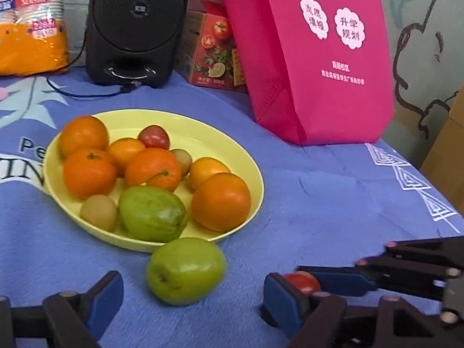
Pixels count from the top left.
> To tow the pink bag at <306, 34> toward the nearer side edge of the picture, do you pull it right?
yes
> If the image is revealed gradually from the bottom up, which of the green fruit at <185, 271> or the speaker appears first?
the green fruit
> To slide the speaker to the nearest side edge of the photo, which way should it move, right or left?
left
